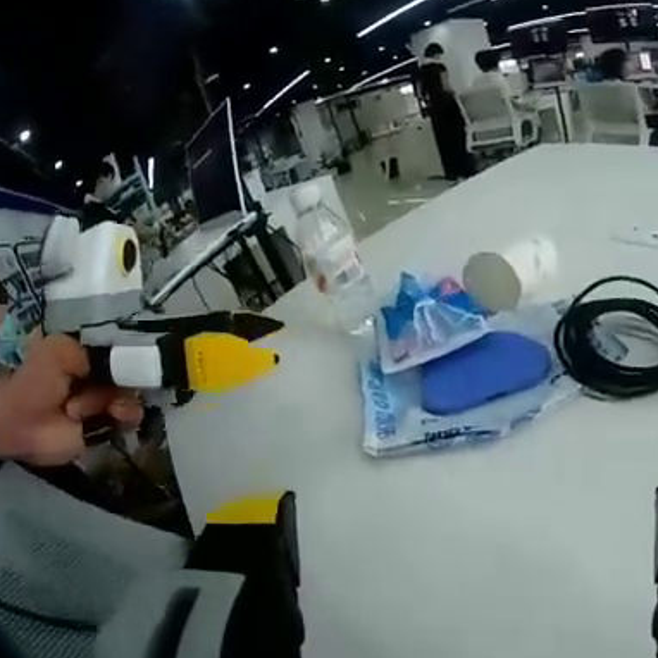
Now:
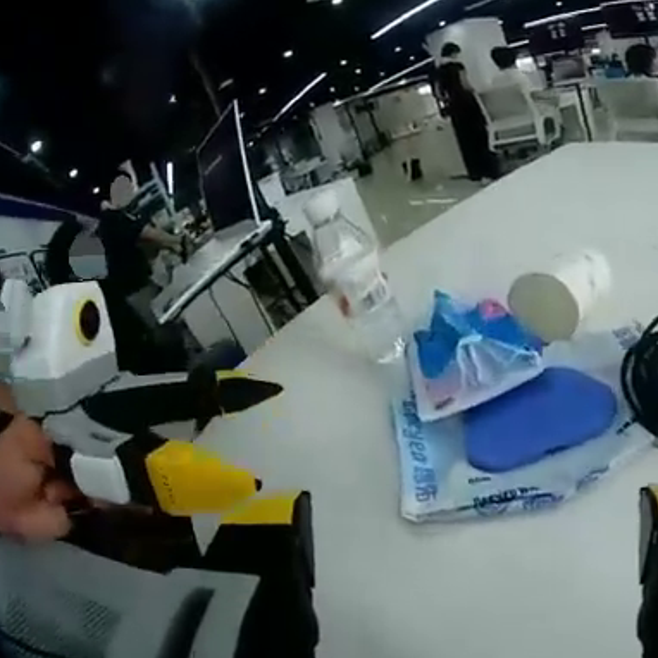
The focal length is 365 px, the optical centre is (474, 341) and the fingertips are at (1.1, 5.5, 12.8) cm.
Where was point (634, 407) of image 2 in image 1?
[565, 362]
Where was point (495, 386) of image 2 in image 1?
[446, 344]
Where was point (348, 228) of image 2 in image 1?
[328, 214]
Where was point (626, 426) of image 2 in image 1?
[557, 377]
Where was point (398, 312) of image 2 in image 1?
[370, 290]
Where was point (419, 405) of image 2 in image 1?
[382, 362]
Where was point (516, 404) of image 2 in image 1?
[465, 359]
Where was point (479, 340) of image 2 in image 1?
[433, 304]
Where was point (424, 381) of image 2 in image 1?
[388, 342]
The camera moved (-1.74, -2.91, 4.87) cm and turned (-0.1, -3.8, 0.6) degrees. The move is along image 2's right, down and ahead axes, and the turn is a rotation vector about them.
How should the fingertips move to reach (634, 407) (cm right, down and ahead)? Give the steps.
Match in image 1: (565, 362)
Lens distortion: too large to triangulate
Depth ≈ 22.3 cm
Right of the camera ≈ 10.7 cm
Down from the camera ≈ 4.4 cm
Offset = (right, down, depth) − fingertips = (10.7, 4.4, 22.3) − (1.1, 5.5, 12.8) = (9.6, -1.1, 9.5) cm
If I closed now, would that point be between the fingertips? no
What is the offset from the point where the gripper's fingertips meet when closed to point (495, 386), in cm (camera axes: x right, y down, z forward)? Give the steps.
Match in image 1: (446, 344)
Lens distortion: small
With the camera's turn undone = (446, 344) rotated by (0.1, 3.8, -0.6) degrees = (470, 344)
Parallax in y = 344 − 386 = -42 px
Pixels from centre = 344 − 341 = 3 px
Depth = (focal length × move down − pixels from centre × move ahead) / parallax = (365 × (-2.91) − 3 × 4.87) / (-42) = (-1062.15 − 14.61) / (-42) = -1076.76 / (-42) = 25.6 cm
Right of the camera = (x − centre x) × depth / focal length = (495 − 474) × 25.6 / 365 = 1.5 cm
Down from the camera = (y − centre y) × depth / focal length = (386 − 341) × 25.6 / 365 = 3.2 cm
Offset = (right, down, depth) − fingertips = (1.5, 3.2, 25.6) − (1.1, 5.5, 12.8) = (0.4, -2.3, 12.8) cm
If I closed now, would that point be between the fingertips? no
